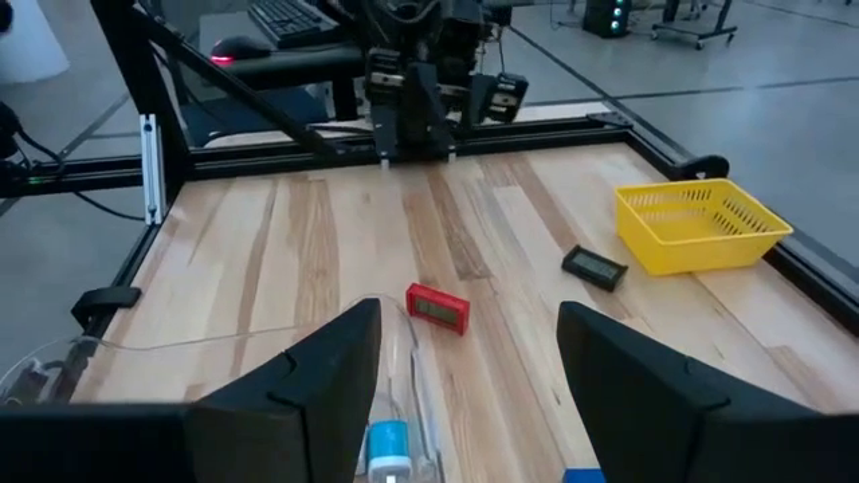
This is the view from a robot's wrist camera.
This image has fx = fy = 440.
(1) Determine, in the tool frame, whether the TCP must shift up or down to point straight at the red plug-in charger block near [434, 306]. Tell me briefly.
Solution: It's down.
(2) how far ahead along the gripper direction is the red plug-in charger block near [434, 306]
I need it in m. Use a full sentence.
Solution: Along where the gripper points, the separation between its tips and the red plug-in charger block near [434, 306] is 0.28 m.
